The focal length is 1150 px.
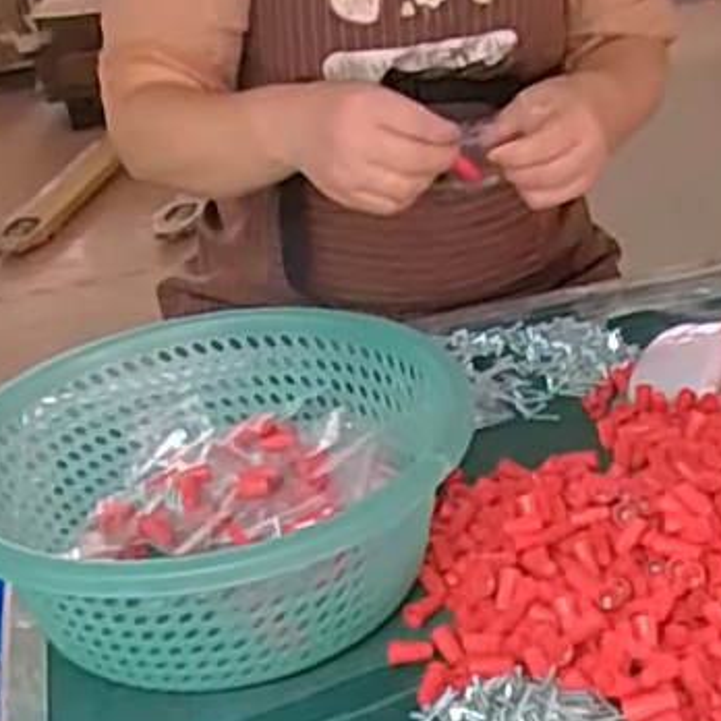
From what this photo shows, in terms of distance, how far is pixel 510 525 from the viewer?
61.0 centimetres

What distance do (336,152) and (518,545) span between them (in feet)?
1.080

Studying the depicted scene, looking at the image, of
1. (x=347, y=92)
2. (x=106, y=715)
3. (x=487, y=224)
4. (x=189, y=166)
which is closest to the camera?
(x=106, y=715)

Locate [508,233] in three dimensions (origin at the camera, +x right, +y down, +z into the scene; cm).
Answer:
(13.5, -11.5, 105.9)

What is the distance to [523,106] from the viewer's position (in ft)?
2.776

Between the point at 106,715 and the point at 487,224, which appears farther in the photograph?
the point at 487,224

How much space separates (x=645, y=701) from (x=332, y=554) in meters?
0.148

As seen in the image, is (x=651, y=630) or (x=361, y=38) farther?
(x=361, y=38)

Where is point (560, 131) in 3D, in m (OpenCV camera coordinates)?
(0.141, -0.160, 0.822)

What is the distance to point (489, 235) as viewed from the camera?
104.8 centimetres

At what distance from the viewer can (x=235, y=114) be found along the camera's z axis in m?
0.874

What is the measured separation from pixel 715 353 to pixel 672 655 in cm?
32.9

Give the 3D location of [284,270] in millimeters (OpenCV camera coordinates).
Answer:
(-71, -84, 1089)

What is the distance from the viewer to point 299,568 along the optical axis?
1.661 ft

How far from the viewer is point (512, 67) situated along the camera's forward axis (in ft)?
3.367

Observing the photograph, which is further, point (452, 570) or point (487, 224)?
point (487, 224)

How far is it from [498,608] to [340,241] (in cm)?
53.6

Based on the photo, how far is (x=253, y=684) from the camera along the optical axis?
559mm

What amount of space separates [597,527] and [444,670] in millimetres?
126

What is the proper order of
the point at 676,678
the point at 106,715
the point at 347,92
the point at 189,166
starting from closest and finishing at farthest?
the point at 676,678, the point at 106,715, the point at 347,92, the point at 189,166

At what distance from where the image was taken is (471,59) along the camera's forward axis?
3.336 feet

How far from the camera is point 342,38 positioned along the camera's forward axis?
0.986 metres

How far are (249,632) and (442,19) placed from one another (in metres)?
0.642
